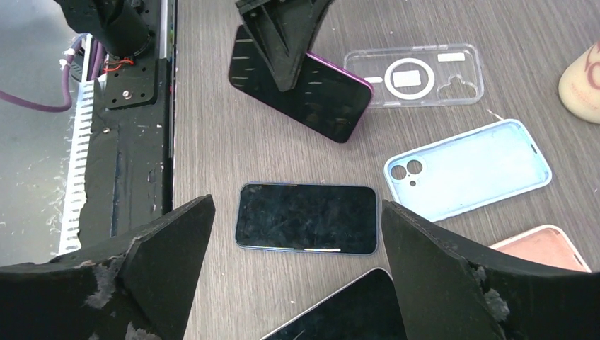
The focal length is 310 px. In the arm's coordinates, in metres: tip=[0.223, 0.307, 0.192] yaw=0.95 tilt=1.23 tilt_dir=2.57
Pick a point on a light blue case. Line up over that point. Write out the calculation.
Light blue case: pixel (484, 166)
Where the gripper would land: (317, 244)
Offset right in the image ~ 0.173 m
Offset up in the image ~ 0.078 m
Image right, in the arm's axes = (cos(yaw), sin(yaw)) = (cos(0.95), sin(0.95)) = (0.582, 0.813)
Image up, in the arm's axes = (-sin(yaw), cos(yaw)) = (-0.813, 0.582)
Move = offset right * image right + offset up * image up = 0.173 * (0.582, 0.813) + 0.078 * (-0.813, 0.582) = (0.037, 0.186) m
Target = tip + move = (0.223, 0.307) + (0.037, 0.186) = (0.260, 0.493) m
Length of the move = sqrt(0.037**2 + 0.186**2) = 0.190 m
Lined up before moving (within 0.02 m)? 0.190 >= 0.02, so no
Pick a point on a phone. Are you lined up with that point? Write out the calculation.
Phone: pixel (296, 217)
Where the gripper would land: (317, 244)
Offset right in the image ~ -0.021 m
Offset up in the image ~ 0.028 m
Image right, in the arm's axes = (cos(yaw), sin(yaw)) = (cos(0.95), sin(0.95)) = (0.582, 0.813)
Image up, in the arm's axes = (-sin(yaw), cos(yaw)) = (-0.813, 0.582)
Move = offset right * image right + offset up * image up = -0.021 * (0.582, 0.813) + 0.028 * (-0.813, 0.582) = (-0.035, -0.001) m
Target = tip + move = (0.223, 0.307) + (-0.035, -0.001) = (0.188, 0.306) m
Length of the move = sqrt((-0.035)**2 + (-0.001)**2) = 0.035 m
Lined up (within 0.02 m)? 0.035 >= 0.02, so no
